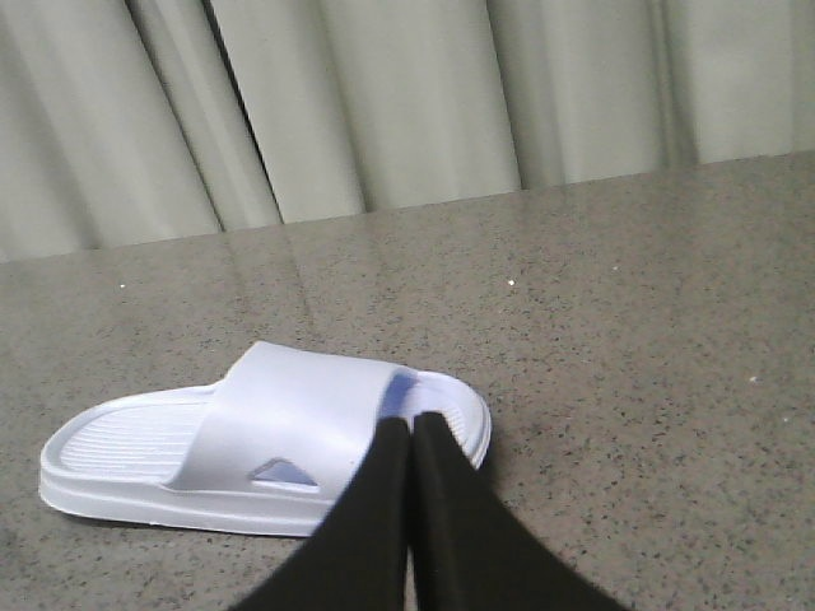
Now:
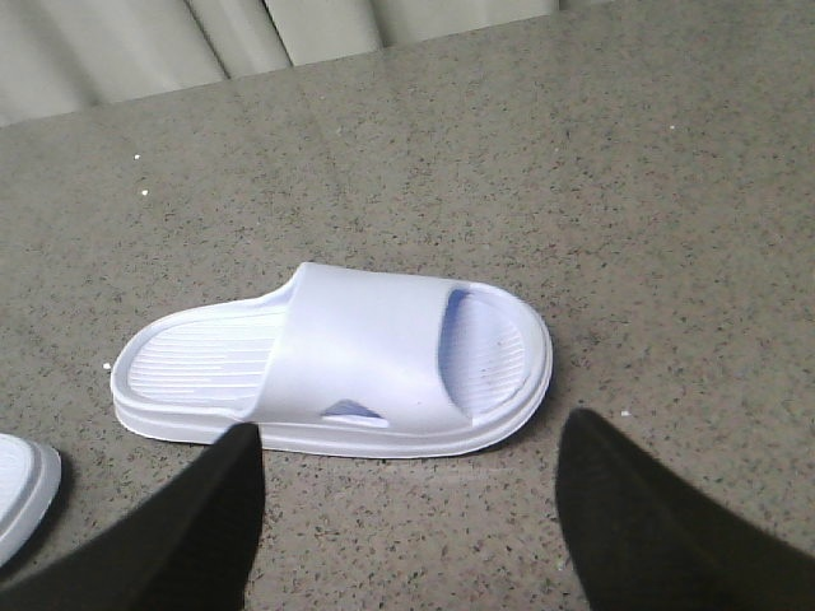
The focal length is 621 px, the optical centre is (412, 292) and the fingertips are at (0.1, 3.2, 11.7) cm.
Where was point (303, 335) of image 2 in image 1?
[242, 399]
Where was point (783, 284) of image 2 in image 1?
[717, 386]
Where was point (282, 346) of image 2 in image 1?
[216, 408]
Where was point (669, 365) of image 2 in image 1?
[608, 453]
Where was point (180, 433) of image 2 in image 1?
[100, 507]
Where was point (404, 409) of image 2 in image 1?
[336, 469]
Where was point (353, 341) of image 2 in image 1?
[292, 402]
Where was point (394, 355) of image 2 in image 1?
[331, 417]
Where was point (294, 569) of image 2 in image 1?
out of view
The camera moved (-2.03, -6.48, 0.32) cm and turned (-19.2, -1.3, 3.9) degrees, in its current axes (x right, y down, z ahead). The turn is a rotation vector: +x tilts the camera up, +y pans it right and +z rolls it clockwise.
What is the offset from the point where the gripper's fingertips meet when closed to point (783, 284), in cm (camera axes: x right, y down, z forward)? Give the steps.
Same point in image 1: (717, 386)
Lens distortion: small
With the camera's turn undone = (717, 386) rotated by (19.2, 1.3, -3.9) degrees = (737, 154)
Shift in y = 154 - 284 = -130 px
Pixels from centre = 154 - 292 = -138 px
Depth = (focal length · move down - pixels from centre · move ahead) / shift = (621 · (-6.48) - (-138) · 0.32) / (-130) = (-4024.08 - (-44.16)) / (-130) = -3979.92 / (-130) = 30.6 cm
Right of the camera ≈ 18.1 cm
Down from the camera ≈ -0.4 cm
From the fingertips = (right, down, depth) - fingertips = (18.1, -0.4, 30.6) - (0.1, 3.2, 11.7) = (18.0, -3.6, 18.9) cm
Between the fingers? no
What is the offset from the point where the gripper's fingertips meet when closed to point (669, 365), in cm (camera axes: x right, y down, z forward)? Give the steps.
Same point in image 1: (608, 453)
Lens distortion: small
With the camera's turn undone = (608, 453) rotated by (19.2, 1.3, -3.9) degrees = (622, 228)
Shift in y = 228 - 365 = -137 px
Pixels from centre = 228 - 292 = -64 px
Depth = (focal length · move down - pixels from centre · move ahead) / shift = (621 · (-6.48) - (-64) · 0.32) / (-137) = (-4024.08 - (-20.48)) / (-137) = -4003.6 / (-137) = 29.2 cm
Right of the camera = (x - centre x) · depth / focal length = (669 - 412) · 29.2 / 621 = 12.1 cm
Down from the camera = (y - centre y) · depth / focal length = (365 - 292) · 29.2 / 621 = 3.4 cm
From the fingertips = (right, down, depth) - fingertips = (12.1, 3.4, 29.2) - (0.1, 3.2, 11.7) = (12.0, 0.2, 17.5) cm
Between the fingers? no
